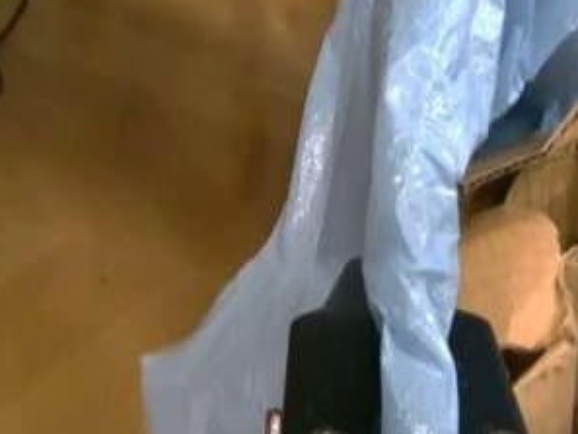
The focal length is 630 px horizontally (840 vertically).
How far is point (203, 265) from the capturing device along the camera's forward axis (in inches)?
43.56

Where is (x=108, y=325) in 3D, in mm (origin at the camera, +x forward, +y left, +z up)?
(986, 280, -129)

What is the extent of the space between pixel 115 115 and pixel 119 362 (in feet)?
1.25

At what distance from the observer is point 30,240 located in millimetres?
1006

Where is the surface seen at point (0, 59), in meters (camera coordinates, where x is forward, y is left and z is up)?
(1.148, 0.501, 0.203)

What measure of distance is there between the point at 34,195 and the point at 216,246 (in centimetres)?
30.5

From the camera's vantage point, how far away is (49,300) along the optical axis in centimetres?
97.0

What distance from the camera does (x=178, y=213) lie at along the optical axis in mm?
1140

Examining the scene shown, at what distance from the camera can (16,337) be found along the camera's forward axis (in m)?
0.92

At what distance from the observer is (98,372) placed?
3.097ft

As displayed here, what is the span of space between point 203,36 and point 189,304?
0.52 meters

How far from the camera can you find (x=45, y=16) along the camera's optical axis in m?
1.24

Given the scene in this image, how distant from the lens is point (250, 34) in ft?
4.74

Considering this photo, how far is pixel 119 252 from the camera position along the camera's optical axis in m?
1.06

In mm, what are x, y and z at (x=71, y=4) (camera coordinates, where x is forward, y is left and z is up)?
(1274, 419, 304)

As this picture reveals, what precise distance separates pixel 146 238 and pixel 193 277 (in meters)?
0.09

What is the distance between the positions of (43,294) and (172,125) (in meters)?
0.37
